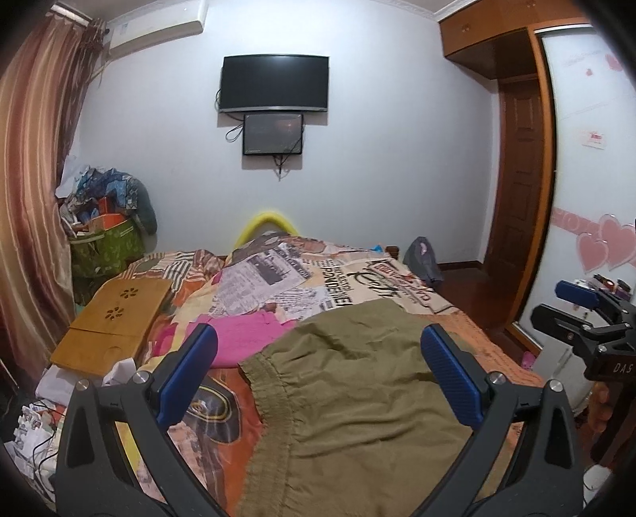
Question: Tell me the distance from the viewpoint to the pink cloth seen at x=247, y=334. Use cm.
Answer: 51.4

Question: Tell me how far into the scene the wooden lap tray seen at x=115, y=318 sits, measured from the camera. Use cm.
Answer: 56.5

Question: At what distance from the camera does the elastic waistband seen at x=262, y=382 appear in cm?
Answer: 35.1

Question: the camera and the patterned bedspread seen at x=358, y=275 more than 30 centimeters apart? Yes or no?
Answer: yes

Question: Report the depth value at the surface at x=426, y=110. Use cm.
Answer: 160.9

